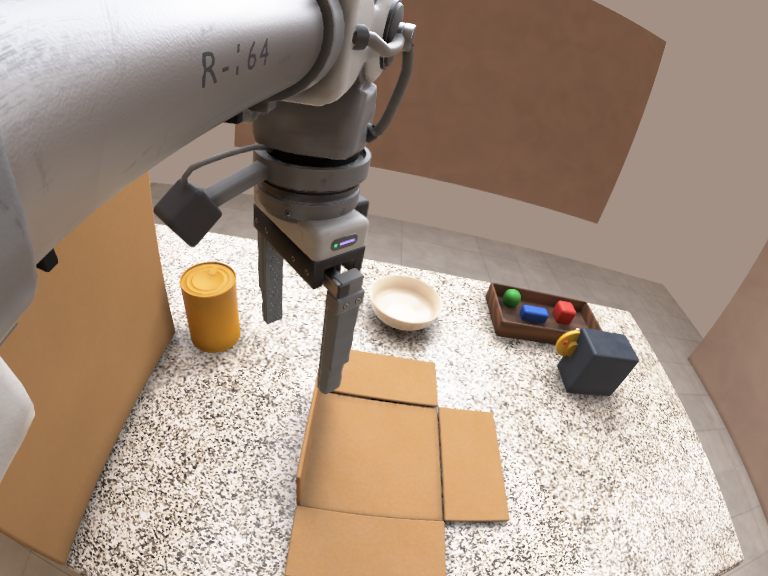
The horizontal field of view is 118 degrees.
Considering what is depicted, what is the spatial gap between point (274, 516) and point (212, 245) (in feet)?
2.375

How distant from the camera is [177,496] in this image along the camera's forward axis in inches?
16.79

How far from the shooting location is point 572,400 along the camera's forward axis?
2.392 ft

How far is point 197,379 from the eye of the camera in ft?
1.970

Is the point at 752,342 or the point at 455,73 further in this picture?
the point at 455,73

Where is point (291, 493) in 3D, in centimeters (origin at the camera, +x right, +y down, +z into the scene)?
(-13.6, 30.3, 48.1)

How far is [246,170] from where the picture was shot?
0.591ft

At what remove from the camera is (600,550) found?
1.474ft

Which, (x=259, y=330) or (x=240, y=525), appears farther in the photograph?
(x=259, y=330)

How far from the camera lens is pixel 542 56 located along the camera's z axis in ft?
12.048

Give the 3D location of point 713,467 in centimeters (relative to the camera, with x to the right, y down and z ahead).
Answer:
(236.3, 128.7, 169.9)

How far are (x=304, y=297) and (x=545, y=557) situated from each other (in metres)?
0.716

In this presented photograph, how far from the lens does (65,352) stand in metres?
0.334

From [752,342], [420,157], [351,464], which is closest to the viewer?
[351,464]

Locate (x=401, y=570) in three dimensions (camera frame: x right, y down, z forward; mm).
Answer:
(24, 384, 405)

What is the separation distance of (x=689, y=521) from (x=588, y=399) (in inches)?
15.28

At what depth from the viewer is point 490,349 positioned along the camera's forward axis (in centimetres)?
81.8

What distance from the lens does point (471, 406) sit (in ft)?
2.225

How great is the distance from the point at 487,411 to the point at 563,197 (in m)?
4.986

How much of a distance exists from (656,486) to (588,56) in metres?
4.934

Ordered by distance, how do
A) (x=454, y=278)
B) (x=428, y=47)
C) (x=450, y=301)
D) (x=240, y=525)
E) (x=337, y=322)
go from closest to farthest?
(x=337, y=322) < (x=240, y=525) < (x=450, y=301) < (x=454, y=278) < (x=428, y=47)

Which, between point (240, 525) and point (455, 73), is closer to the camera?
point (240, 525)

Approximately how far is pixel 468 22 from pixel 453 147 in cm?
163.6
